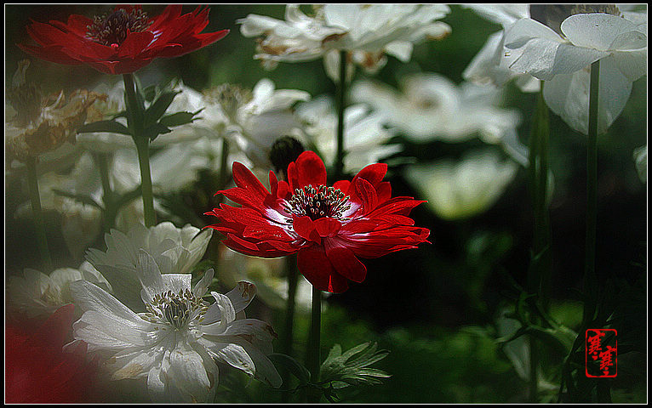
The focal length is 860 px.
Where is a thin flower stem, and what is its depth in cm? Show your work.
Location: (591, 190)
Edges: (588, 320), (593, 63)
Span in pixels = √((593 − 588)² + (320 − 63)²) = 257 px
Real span ≈ 8.9 cm
Depth = focal length × real span / span in pixels = 860 × 8.9 / 257 = 29.8 cm
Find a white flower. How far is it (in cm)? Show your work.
Location: (345, 32)
Edges: (244, 36), (448, 27)
Span in pixels = √((448 − 244)² + (36 − 27)²) = 204 px
Real span ≈ 8.2 cm
Depth = focal length × real span / span in pixels = 860 × 8.2 / 204 = 34.6 cm
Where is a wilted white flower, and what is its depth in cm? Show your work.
Location: (174, 332)
Edges: (82, 315), (271, 351)
Span in pixels = √((271 − 82)² + (351 − 315)²) = 192 px
Real span ≈ 6.0 cm
Depth = focal length × real span / span in pixels = 860 × 6.0 / 192 = 26.9 cm
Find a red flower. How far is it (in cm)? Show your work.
Location: (318, 219)
Edges: (206, 212), (429, 231)
Span in pixels = √((429 − 206)² + (231 − 212)²) = 224 px
Real span ≈ 7.0 cm
Depth = focal length × real span / span in pixels = 860 × 7.0 / 224 = 26.9 cm
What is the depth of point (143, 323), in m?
0.274
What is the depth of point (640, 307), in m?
0.306
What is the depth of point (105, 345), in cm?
26.6
